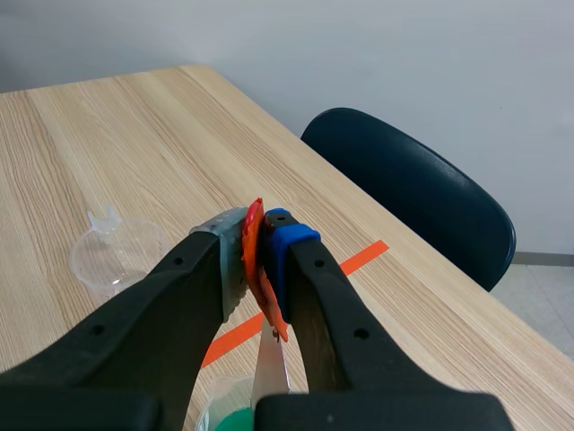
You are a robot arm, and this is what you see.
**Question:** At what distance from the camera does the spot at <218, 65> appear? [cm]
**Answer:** The depth is 87.5 cm.

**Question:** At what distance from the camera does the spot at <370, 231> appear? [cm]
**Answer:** The depth is 55.2 cm.

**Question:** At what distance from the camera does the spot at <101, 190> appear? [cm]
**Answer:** The depth is 52.4 cm.

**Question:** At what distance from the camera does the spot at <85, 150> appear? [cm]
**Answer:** The depth is 58.3 cm.

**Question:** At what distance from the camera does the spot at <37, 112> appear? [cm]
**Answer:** The depth is 63.4 cm.

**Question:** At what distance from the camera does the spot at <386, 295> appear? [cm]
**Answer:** The depth is 47.1 cm.

